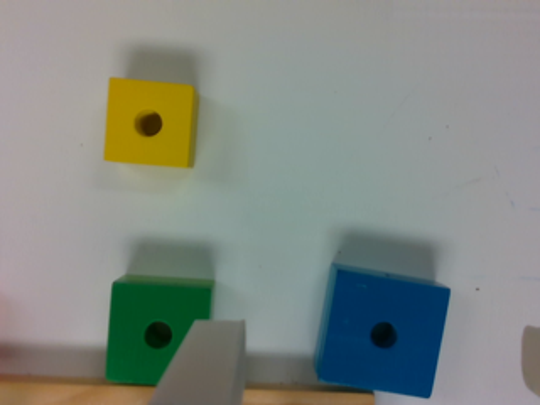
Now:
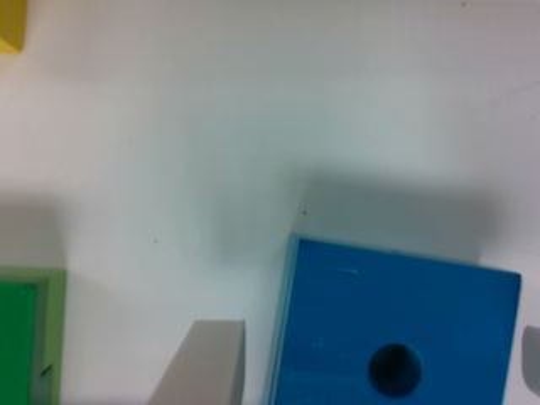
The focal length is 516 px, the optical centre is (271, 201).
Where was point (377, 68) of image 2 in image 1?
[379, 174]
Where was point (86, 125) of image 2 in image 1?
[225, 205]
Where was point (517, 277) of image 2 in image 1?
[448, 290]
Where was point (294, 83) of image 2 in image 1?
[334, 182]
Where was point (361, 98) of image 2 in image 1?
[371, 190]
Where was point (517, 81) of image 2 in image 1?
[458, 180]
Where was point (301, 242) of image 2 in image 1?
[338, 271]
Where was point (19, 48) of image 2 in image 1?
[191, 165]
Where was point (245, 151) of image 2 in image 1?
[307, 218]
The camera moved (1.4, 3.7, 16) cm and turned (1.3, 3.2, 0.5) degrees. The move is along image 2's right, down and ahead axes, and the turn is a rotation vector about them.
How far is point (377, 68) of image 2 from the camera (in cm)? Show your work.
Match in image 1: (379, 174)
Lens distortion: small
Corrected for the turn = (379, 174) rotated by (-1.3, -3.2, -0.5) degrees = (349, 185)
Disparity in y = 185 − 68 = 117 px
Pixels from centre = 185 − 201 = -16 px
Depth = (focal length × move down − pixels from centre × move ahead) / disparity = (516 × 3.7 − (-16) × 16) / 117 = (1909.2 − (-256)) / 117 = 2165.2 / 117 = 18.5 cm
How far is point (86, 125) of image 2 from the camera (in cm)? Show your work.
Match in image 1: (225, 205)
Lens distortion: small
Corrected for the turn = (225, 205) rotated by (-1.3, -3.2, -0.5) degrees = (196, 217)
Disparity in x = 196 − 86 = 110 px
Pixels from centre = 196 − 271 = -75 px
Depth = (focal length × move right − pixels from centre × move ahead) / disparity = (516 × 1.4 − (-75) × 16) / 110 = (722.4 − (-1200)) / 110 = 1922.4 / 110 = 17.5 cm
